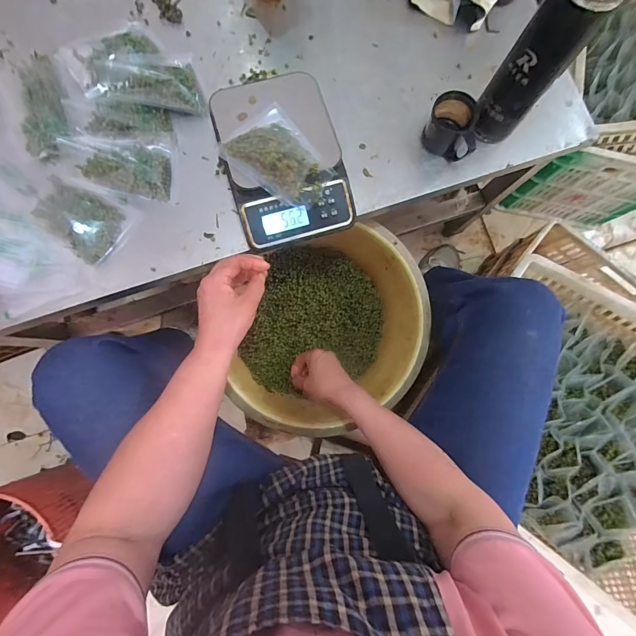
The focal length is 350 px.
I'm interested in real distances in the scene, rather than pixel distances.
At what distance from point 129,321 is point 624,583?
40.85 inches

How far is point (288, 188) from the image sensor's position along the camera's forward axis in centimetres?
41.5

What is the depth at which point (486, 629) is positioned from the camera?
0.23 metres

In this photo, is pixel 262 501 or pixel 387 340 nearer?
pixel 262 501

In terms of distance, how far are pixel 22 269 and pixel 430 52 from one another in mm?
667

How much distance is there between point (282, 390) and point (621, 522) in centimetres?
61.9

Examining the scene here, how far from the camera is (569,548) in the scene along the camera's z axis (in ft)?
2.04

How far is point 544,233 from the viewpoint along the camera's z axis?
725 mm

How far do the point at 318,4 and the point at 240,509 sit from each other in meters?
0.72

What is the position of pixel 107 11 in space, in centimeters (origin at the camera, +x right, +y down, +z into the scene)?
(-32.0, -46.7, 52.8)

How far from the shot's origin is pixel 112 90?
0.48 metres

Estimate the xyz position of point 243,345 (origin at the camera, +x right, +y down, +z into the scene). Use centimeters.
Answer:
(-13.9, 5.1, 64.4)

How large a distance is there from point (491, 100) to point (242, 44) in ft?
1.24

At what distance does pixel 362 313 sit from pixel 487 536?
444 mm

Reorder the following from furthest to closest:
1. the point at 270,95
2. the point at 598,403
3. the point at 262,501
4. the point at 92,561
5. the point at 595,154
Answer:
the point at 595,154, the point at 598,403, the point at 270,95, the point at 262,501, the point at 92,561

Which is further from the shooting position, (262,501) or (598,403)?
(598,403)

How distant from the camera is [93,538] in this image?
318 mm

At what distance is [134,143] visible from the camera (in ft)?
1.55

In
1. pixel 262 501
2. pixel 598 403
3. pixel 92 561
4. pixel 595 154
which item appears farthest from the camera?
pixel 595 154

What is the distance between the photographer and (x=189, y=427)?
37.1cm

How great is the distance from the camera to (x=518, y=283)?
44.8cm

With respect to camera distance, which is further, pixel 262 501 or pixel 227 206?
pixel 227 206

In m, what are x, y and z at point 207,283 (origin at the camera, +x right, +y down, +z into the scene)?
(-0.127, -0.040, 0.398)
